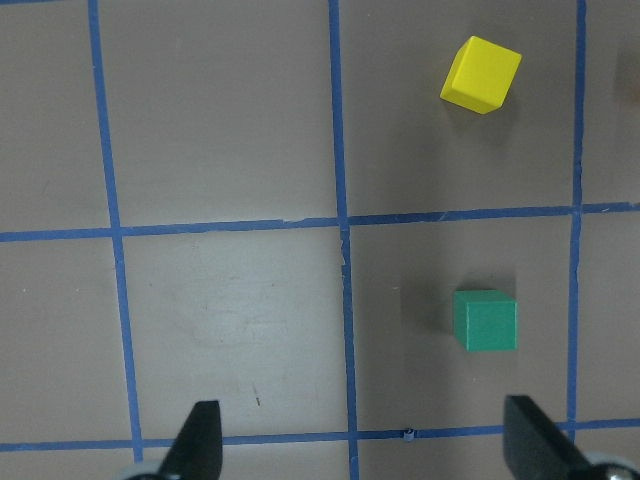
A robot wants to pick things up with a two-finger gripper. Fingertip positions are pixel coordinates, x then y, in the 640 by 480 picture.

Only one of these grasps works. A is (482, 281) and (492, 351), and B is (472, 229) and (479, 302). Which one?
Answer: A

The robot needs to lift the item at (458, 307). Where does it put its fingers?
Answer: [[470, 353], [490, 279]]

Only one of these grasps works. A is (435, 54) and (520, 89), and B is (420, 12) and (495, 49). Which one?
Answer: A

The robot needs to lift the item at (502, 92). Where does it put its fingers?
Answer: [[440, 65], [509, 93]]

